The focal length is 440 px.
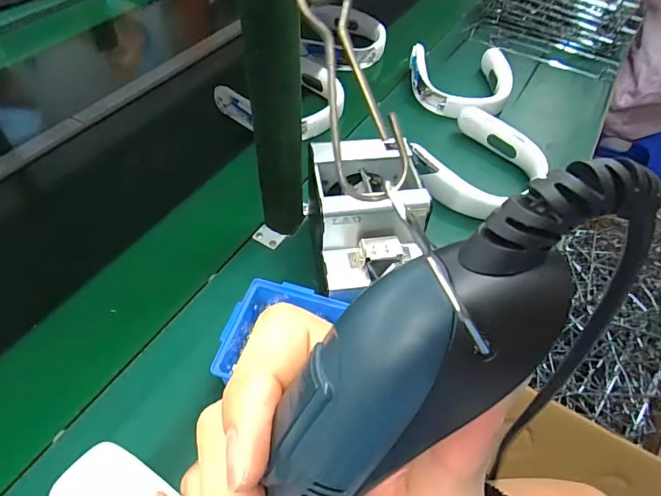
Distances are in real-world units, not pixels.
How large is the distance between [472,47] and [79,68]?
1.137 meters

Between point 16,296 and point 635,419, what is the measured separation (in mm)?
1684

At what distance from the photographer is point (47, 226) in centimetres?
136.4

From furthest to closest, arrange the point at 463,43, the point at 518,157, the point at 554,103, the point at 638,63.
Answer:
the point at 638,63 → the point at 463,43 → the point at 554,103 → the point at 518,157

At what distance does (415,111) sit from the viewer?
2.991 feet

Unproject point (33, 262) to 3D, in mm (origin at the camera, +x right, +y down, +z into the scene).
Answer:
(-922, 44, 1357)

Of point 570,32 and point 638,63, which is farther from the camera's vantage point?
point 638,63

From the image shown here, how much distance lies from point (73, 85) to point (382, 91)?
991mm

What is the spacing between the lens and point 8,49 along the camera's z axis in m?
1.146

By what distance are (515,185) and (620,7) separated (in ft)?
2.045

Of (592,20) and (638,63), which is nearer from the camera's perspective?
(592,20)

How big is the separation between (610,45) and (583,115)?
30.7 cm

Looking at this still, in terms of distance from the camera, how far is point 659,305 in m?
1.128

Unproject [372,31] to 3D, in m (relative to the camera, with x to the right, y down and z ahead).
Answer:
(0.103, -0.528, 1.066)

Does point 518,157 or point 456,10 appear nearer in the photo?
point 518,157

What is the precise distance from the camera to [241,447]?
11.8 centimetres

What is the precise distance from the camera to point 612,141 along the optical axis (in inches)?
79.17

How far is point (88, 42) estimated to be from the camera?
131.0 cm

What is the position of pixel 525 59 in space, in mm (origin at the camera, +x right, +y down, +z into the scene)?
(455, -439, 1015)

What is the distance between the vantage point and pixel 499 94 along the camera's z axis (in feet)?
2.863

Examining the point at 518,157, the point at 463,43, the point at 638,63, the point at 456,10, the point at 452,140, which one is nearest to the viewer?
the point at 518,157

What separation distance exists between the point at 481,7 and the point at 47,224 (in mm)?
1418

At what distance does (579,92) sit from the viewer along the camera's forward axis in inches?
36.95
